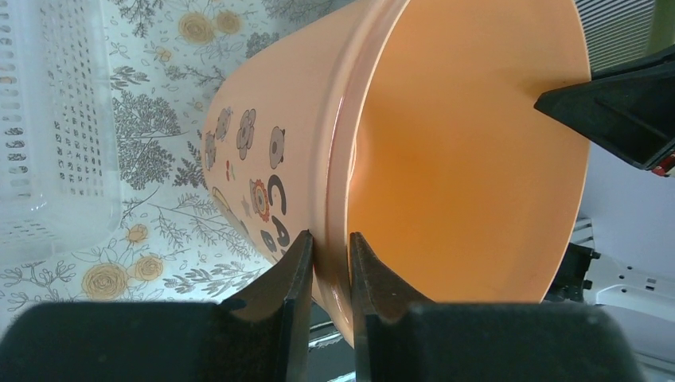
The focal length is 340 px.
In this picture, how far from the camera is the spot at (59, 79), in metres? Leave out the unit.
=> 0.33
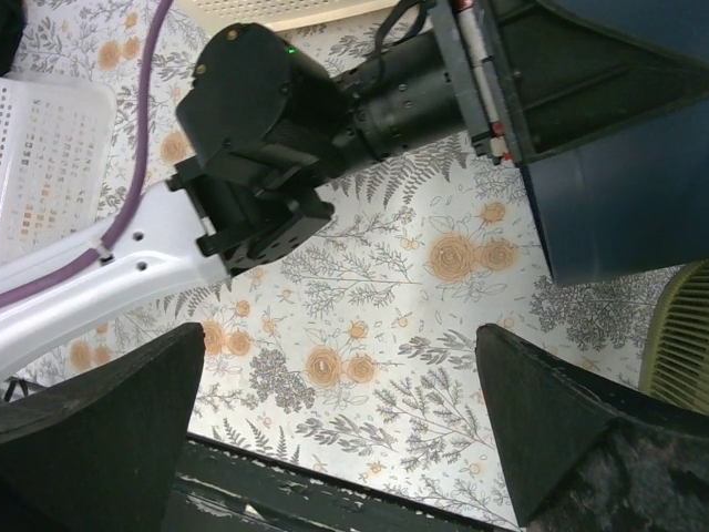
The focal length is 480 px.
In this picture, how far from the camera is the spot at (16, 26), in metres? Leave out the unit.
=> 0.69
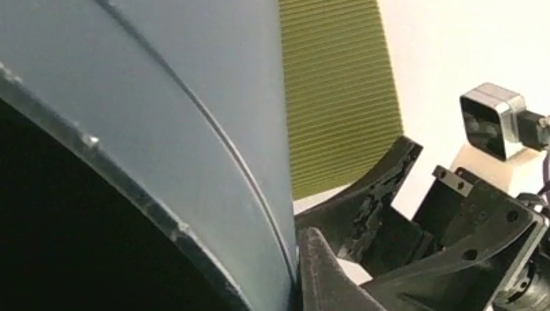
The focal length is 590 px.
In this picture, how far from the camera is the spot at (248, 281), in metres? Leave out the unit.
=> 0.08
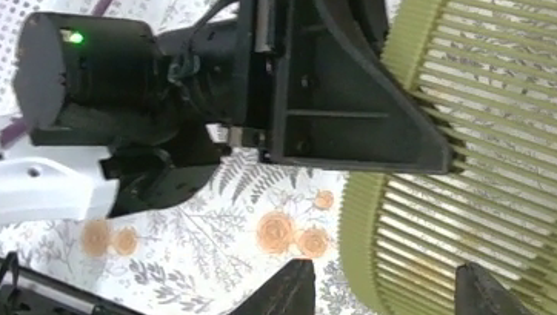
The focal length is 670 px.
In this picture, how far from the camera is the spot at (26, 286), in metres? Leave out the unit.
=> 0.77
